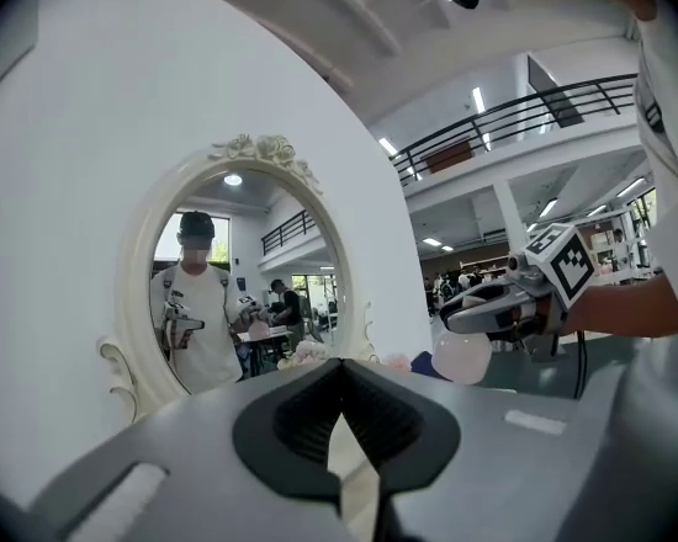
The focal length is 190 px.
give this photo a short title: gripper facing an ornate mirror
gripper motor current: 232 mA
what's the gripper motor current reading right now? the gripper motor current is reading 232 mA.
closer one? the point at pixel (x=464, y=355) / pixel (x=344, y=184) The point at pixel (x=464, y=355).
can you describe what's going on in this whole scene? a gripper points toward an oval mirror with a decorative cream frame, and the reflection shows someone in a dark cap and white t-shirt. on the right, an arm is next to another gripper device with a black and white marker cube on it. behind that is a big indoor space with an upper balcony, black railings and ceiling lights.
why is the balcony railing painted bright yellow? it isn't yellow, the railing is black
